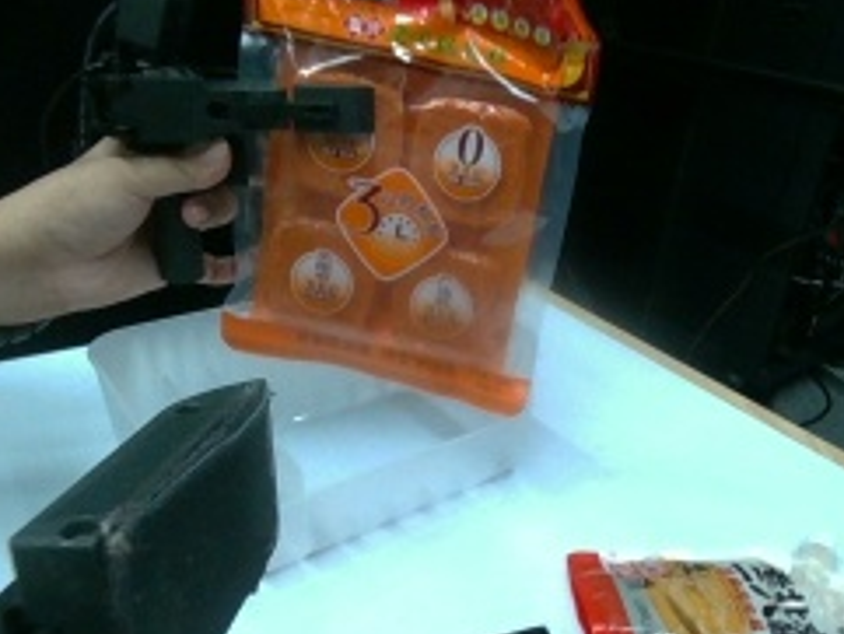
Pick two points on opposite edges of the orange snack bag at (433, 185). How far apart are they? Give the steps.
Physical size ≈ 16.4 cm
Endpoints: (264, 173), (568, 195)
Size in the image = √((568 - 264)² + (195 - 173)²) = 305 px
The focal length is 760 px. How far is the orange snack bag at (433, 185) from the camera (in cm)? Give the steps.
Distance from the camera = focal length · physical size / size in the image = 760 · 16.4 / 305 = 40.9 cm
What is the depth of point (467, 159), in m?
0.40
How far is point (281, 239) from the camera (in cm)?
41.3
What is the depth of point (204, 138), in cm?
36.6
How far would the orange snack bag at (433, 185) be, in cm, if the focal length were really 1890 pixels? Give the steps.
Distance from the camera = focal length · physical size / size in the image = 1890 · 16.4 / 305 = 101.6 cm
